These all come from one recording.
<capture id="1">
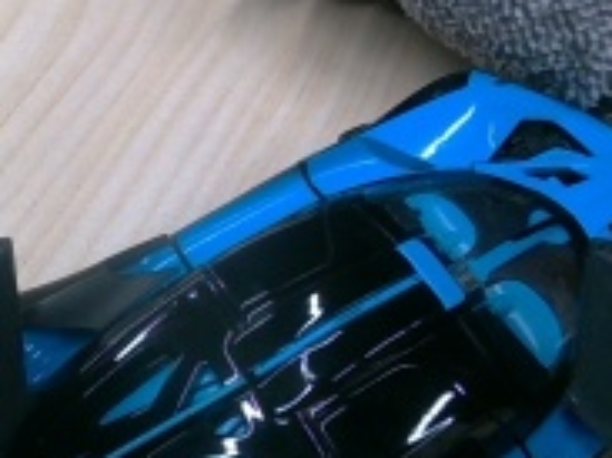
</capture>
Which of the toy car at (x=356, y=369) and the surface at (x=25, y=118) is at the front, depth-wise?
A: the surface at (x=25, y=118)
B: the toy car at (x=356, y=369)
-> B
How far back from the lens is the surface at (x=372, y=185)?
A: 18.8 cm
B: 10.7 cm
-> B
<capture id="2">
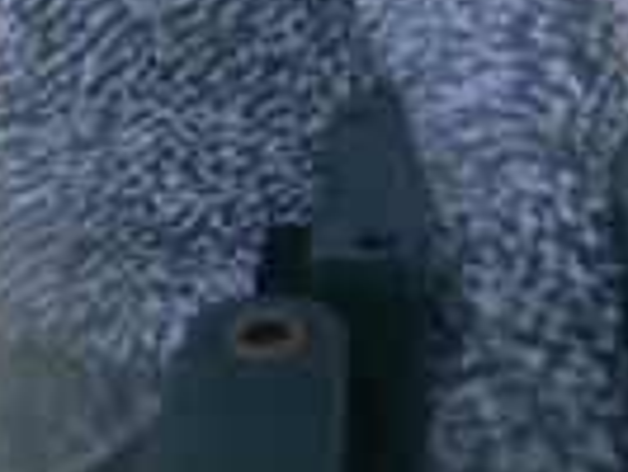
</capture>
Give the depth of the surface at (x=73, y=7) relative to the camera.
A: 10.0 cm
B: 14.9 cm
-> A
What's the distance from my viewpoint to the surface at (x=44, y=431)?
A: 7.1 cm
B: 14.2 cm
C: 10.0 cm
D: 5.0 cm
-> C
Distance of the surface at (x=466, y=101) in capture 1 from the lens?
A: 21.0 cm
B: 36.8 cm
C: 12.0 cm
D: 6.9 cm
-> C
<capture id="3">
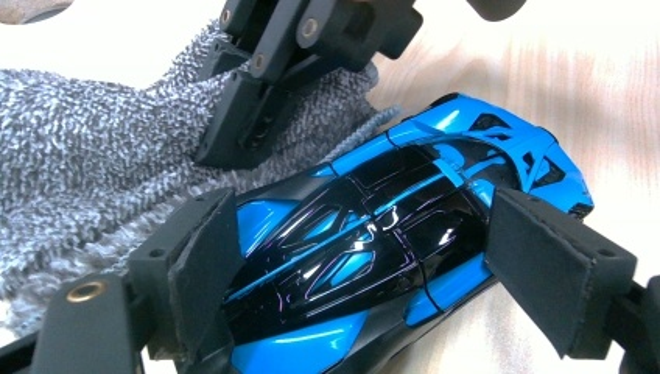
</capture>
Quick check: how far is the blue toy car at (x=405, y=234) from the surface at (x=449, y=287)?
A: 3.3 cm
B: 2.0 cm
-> B
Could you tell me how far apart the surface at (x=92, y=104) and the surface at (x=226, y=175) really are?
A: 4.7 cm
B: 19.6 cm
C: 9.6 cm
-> A
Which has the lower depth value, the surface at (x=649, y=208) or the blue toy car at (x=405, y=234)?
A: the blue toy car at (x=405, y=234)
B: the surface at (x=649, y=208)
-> A
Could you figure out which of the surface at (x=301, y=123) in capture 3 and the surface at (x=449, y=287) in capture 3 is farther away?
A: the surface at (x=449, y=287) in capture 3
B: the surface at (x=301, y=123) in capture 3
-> B
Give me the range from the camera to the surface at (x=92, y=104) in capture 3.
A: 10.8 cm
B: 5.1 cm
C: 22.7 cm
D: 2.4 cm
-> A
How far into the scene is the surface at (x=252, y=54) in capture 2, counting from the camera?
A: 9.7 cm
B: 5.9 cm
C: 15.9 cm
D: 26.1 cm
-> A
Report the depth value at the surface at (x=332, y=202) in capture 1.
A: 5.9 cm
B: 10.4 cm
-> B
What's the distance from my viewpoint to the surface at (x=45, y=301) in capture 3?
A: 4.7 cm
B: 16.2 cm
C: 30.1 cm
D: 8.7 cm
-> D
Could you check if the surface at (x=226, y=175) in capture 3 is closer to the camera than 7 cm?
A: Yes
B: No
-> B
